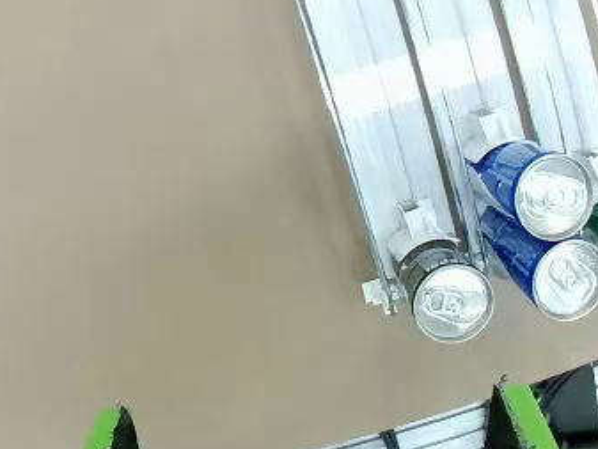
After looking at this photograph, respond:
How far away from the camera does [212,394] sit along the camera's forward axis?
54.1 cm

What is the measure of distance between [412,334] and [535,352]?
11.5 centimetres

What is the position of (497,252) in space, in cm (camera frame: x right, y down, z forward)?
(14.2, 2.0, 44.4)

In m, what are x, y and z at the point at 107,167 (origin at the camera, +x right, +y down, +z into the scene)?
(-0.152, -0.046, 0.497)

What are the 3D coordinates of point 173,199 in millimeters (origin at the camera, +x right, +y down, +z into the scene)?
(-100, -20, 503)

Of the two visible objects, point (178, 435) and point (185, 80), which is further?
point (178, 435)

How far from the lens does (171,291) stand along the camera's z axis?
0.520 meters

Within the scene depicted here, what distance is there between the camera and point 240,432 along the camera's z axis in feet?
1.803

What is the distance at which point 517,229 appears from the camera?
0.419 metres

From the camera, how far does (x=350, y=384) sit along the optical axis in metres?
0.540

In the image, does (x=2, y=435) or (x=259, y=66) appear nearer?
(x=259, y=66)

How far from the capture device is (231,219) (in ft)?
1.664

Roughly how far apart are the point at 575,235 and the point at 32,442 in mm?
502

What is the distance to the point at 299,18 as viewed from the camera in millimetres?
472

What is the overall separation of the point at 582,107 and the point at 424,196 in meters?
0.151

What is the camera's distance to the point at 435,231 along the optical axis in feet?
1.495

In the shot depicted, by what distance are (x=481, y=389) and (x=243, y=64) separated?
0.342 m

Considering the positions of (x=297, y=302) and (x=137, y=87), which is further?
(x=297, y=302)

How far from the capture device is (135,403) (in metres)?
0.542

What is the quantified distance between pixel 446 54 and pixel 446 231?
5.43 inches

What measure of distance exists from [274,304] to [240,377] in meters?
0.073
